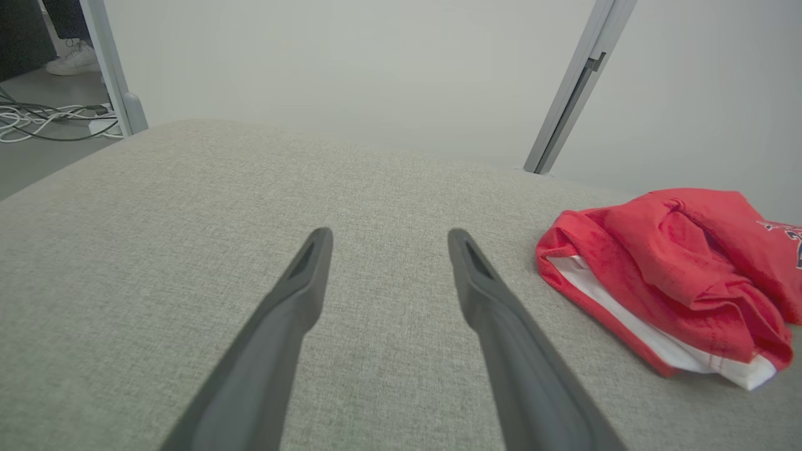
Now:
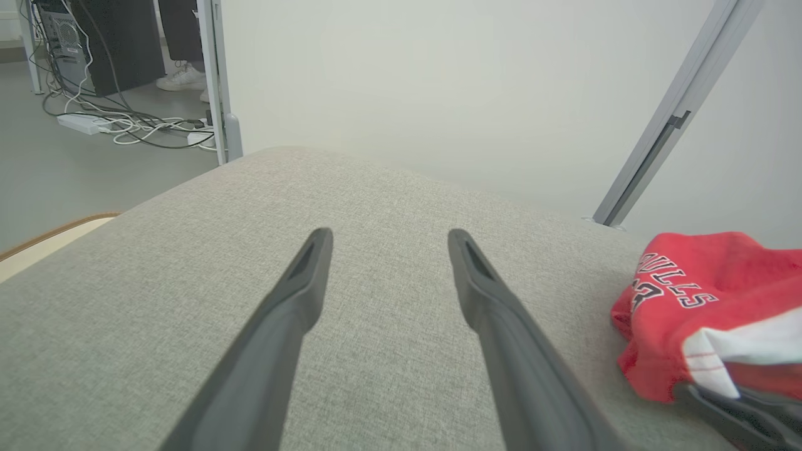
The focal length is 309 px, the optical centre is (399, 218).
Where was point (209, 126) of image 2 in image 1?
[112, 111]
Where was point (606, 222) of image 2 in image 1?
[537, 169]
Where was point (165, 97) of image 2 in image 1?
[59, 83]
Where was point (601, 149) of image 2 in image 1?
[526, 98]
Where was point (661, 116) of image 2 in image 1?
[579, 60]
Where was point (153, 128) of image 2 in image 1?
[45, 119]
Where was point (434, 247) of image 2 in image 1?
[344, 211]
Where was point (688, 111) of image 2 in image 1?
[603, 53]
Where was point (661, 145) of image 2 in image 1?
[581, 89]
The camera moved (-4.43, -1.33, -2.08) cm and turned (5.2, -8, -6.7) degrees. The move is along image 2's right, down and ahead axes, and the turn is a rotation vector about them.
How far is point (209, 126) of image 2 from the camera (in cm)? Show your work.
In image 1: (112, 111)
Lens distortion: too large to triangulate
Depth ~ 133.6 cm
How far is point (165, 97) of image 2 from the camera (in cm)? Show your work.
In image 1: (59, 83)
Lens distortion: too large to triangulate
Depth ~ 157.7 cm
